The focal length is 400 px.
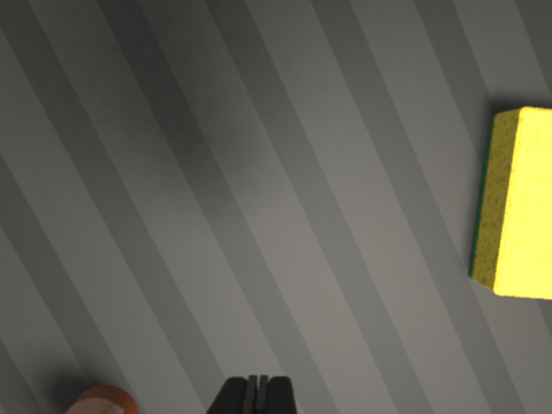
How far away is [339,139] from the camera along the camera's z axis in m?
0.255

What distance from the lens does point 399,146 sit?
25.5 cm

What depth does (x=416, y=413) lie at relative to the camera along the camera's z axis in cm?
27.5

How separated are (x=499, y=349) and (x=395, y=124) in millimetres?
171

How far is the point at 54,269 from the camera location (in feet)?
0.874

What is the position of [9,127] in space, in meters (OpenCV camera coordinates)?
(-0.164, -0.050, 0.257)

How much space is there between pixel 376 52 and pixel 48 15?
0.661 feet

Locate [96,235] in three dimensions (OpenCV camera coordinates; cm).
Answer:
(-11.5, 1.8, 26.4)

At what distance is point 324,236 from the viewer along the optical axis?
0.262m

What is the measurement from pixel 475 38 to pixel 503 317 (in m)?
0.187

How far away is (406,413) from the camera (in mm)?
275

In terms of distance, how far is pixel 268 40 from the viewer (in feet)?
0.819

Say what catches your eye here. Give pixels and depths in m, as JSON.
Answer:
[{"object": "sponge", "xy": [551, 204], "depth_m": 0.222}]

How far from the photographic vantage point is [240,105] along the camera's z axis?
0.254 m

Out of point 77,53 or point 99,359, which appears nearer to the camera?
point 77,53

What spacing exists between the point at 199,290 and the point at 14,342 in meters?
0.125
